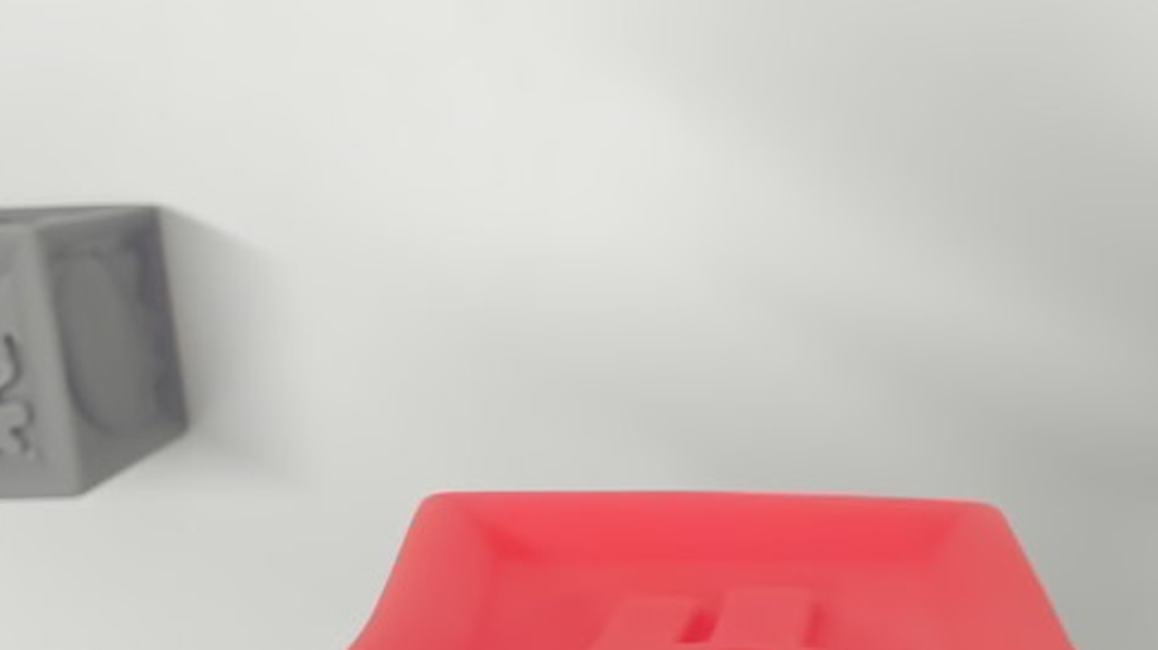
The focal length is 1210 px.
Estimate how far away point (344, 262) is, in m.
0.284
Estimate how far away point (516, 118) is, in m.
0.275
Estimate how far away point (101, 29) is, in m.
0.269
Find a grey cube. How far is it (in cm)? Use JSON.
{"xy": [61, 332], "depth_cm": 23.9}
